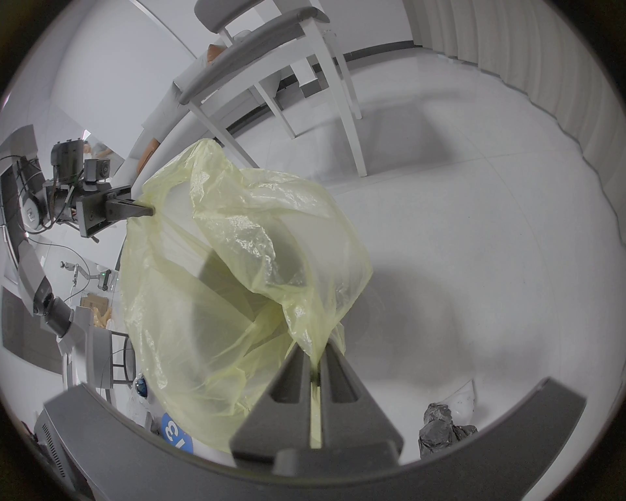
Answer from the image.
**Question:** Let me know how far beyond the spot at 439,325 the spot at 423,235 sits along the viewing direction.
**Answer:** Approximately 7.7cm.

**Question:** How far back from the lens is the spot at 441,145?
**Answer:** Approximately 39.9cm.

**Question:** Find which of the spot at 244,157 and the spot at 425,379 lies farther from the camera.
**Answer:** The spot at 244,157.

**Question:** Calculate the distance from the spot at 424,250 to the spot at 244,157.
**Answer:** Approximately 56.6cm.

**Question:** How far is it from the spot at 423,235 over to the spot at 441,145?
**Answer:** Approximately 33.9cm.

